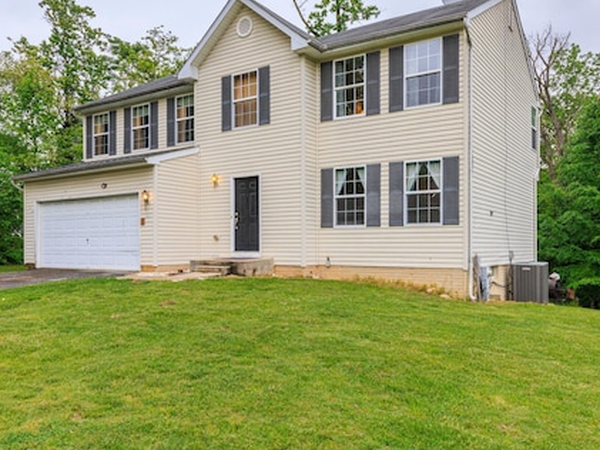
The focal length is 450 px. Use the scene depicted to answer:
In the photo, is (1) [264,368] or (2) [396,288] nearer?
(1) [264,368]

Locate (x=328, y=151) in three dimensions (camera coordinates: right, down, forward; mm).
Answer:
(686, -1835, 11513)

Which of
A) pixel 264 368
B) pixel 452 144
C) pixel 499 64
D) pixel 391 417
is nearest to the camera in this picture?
pixel 391 417

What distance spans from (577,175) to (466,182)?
10669 millimetres

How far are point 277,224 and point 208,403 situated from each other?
803 centimetres

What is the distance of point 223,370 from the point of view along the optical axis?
14.4 feet

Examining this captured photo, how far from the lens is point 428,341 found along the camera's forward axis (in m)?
5.78

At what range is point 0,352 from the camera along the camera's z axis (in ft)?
15.9

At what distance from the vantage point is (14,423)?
3258mm

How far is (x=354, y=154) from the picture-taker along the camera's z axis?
36.7 ft

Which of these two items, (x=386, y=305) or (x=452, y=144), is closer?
(x=386, y=305)

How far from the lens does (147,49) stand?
2678cm

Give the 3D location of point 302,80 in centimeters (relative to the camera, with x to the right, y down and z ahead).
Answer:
(4, -357, 1134)

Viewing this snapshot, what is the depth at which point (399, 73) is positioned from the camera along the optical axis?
35.3ft

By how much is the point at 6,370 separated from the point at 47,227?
10.5 m

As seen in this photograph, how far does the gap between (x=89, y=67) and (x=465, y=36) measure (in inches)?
926

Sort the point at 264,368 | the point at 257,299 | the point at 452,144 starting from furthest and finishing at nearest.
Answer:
the point at 452,144, the point at 257,299, the point at 264,368

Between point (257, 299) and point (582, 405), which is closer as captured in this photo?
point (582, 405)

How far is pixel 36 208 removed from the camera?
1368cm

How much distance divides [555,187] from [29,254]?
788 inches

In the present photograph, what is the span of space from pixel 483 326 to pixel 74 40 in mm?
27964

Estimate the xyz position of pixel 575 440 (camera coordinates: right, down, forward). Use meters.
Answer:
(1.98, 1.57, 3.42)

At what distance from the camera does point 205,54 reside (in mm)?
12814
